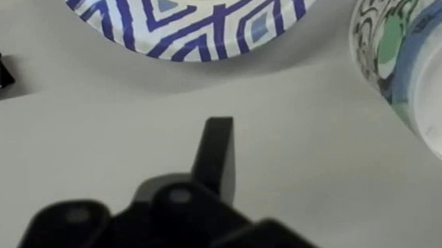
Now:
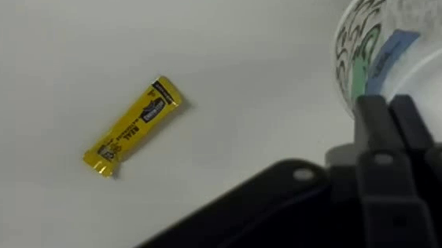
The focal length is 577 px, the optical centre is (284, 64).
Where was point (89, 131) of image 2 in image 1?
out of view
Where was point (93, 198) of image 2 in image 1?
out of view
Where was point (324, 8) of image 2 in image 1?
out of view
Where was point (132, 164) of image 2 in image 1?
out of view
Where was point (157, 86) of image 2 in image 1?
out of view
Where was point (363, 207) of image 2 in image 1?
on the gripper
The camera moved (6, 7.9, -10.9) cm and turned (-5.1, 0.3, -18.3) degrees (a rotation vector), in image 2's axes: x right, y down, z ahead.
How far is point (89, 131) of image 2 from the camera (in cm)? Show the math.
In image 1: out of view, so can't triangulate
Depth by eye ≈ 49.7 cm
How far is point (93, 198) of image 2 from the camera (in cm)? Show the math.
In image 1: out of view, so can't triangulate
Depth by eye ≈ 51.8 cm
